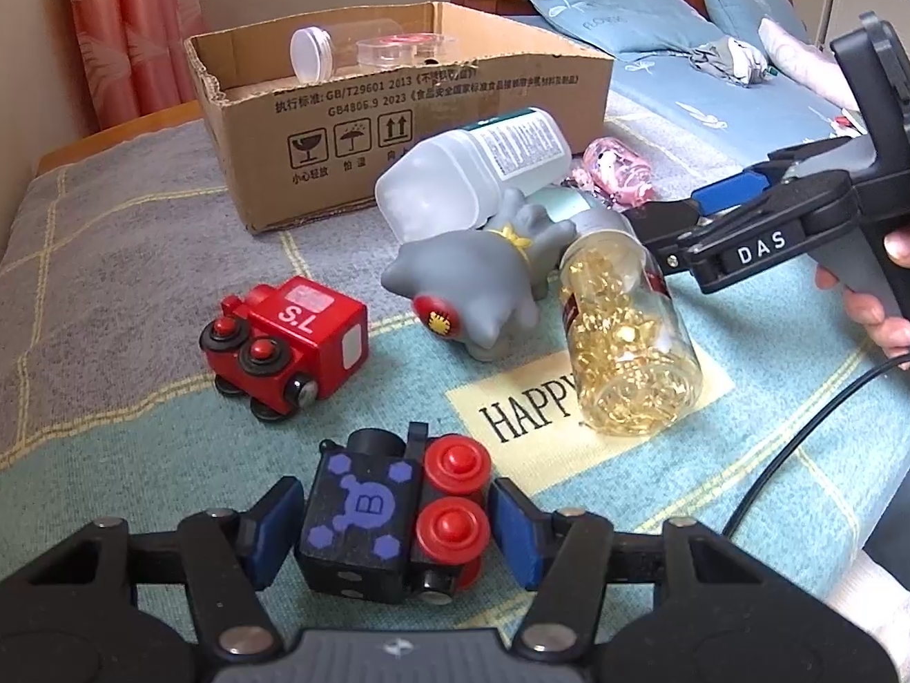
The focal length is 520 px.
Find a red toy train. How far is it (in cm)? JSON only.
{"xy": [286, 344], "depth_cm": 17.6}
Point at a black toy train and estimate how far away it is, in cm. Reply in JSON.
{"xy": [383, 525], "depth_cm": 12.1}
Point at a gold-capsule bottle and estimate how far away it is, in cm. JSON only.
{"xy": [632, 344], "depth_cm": 16.5}
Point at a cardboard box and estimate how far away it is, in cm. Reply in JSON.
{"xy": [404, 109], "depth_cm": 24.4}
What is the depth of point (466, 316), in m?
0.176
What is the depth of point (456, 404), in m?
0.191
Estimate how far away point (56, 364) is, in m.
0.202
